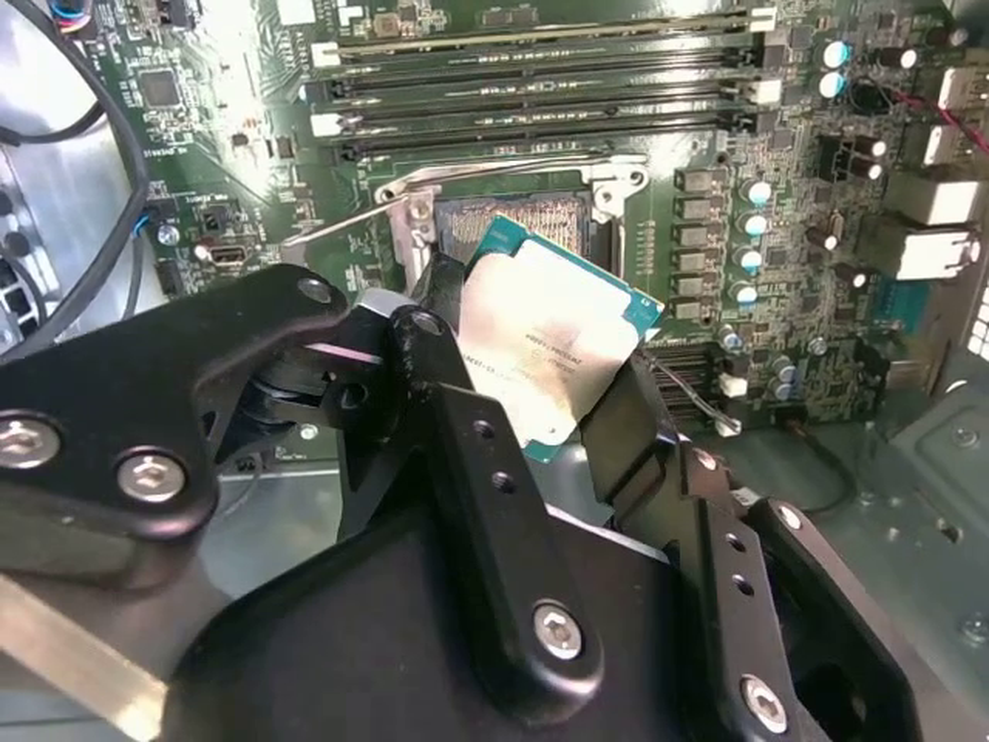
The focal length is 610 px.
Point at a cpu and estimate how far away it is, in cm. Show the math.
Pixel: (549, 343)
Edges: (460, 297), (608, 384)
Span in the image = √((608 - 460)² + (384 - 297)²) = 172 px
True span ≈ 4.1 cm
Depth = focal length × true span / span in the image = 610 × 4.1 / 172 = 14.5 cm
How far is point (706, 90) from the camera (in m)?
0.214
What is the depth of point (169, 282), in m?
0.244
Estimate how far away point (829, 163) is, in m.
0.224
